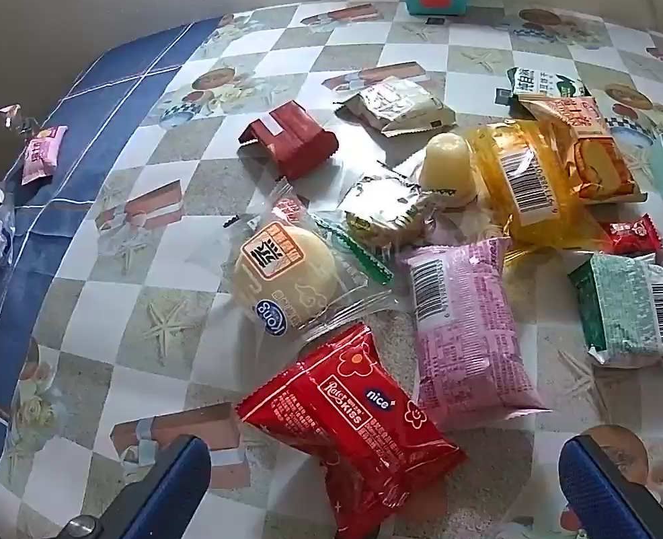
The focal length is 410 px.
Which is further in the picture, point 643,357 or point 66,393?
point 66,393

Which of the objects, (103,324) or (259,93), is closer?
(103,324)

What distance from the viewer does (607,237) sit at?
0.21 m

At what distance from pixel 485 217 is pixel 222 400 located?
200mm

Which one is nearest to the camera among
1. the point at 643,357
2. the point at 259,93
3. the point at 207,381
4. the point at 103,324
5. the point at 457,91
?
the point at 643,357

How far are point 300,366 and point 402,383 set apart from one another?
0.06 m

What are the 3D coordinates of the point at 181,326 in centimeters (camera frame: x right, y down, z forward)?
(-9.9, 3.5, 25.7)

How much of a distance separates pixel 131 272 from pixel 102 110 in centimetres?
31.4

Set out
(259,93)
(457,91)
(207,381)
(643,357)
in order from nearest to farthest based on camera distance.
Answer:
(643,357) < (207,381) < (457,91) < (259,93)

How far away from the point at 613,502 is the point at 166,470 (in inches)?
4.17

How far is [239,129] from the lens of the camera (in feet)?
1.16

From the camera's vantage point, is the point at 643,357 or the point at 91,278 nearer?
the point at 643,357

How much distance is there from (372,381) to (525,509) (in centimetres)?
10.3

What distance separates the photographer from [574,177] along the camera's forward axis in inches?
9.15

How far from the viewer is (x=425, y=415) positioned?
0.18 meters

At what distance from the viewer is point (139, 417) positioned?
22.9 centimetres

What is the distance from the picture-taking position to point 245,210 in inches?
11.69

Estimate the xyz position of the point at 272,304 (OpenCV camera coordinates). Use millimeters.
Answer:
(-30, 17, 205)

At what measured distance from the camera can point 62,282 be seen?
1.008ft

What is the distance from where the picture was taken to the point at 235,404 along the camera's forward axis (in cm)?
22.2

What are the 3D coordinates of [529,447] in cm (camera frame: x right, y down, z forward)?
(9.9, 8.9, 17.7)

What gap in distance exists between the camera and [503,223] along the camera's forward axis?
23.2cm

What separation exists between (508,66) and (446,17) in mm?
132
